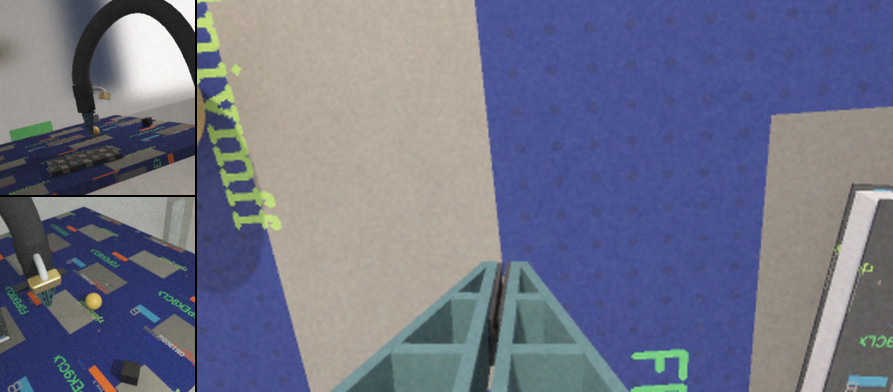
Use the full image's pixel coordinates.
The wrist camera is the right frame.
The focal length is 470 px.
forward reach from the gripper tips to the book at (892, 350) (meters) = 0.026
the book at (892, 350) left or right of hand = right
